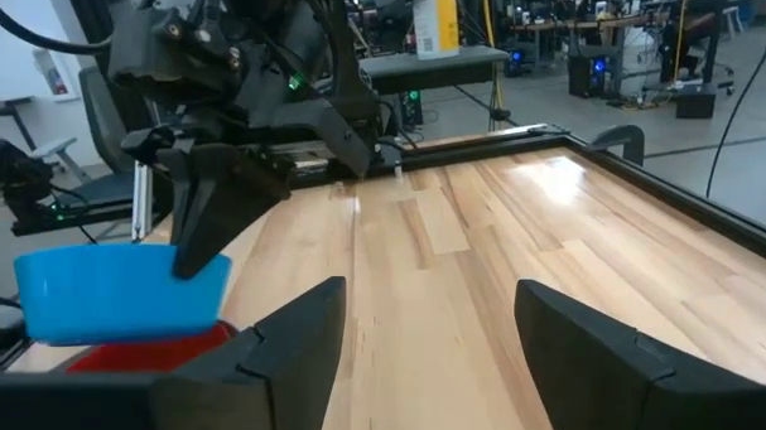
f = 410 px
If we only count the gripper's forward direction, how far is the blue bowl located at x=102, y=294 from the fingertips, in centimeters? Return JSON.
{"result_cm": 8.9}
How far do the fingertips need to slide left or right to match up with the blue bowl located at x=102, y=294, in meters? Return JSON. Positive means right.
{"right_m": -0.166}
